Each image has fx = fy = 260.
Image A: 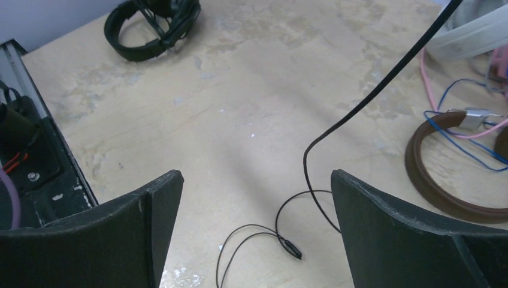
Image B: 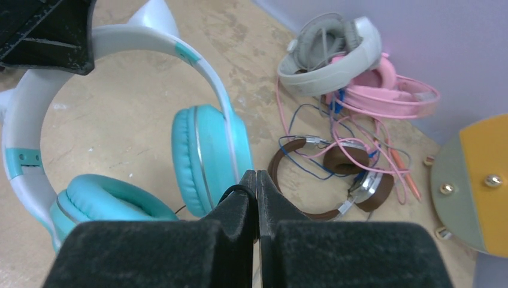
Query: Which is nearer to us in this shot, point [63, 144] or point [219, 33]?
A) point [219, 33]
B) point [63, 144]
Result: B) point [63, 144]
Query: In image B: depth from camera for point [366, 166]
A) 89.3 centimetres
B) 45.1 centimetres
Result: B) 45.1 centimetres
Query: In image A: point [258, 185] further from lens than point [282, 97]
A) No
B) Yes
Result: A) No
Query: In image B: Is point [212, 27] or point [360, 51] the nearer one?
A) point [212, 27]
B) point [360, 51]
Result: B) point [360, 51]
